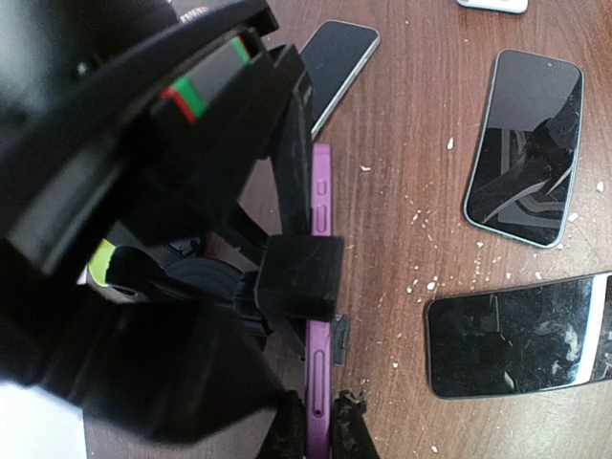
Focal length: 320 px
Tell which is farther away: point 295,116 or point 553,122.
Point 553,122
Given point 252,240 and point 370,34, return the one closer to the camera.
Point 252,240
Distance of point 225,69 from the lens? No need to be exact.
Roughly 5 centimetres
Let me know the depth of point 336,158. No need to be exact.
Roughly 26 centimetres
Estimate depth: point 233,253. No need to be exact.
Roughly 29 centimetres
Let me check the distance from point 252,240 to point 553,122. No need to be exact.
Roughly 21 centimetres
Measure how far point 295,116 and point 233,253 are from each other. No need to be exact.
Roughly 23 centimetres
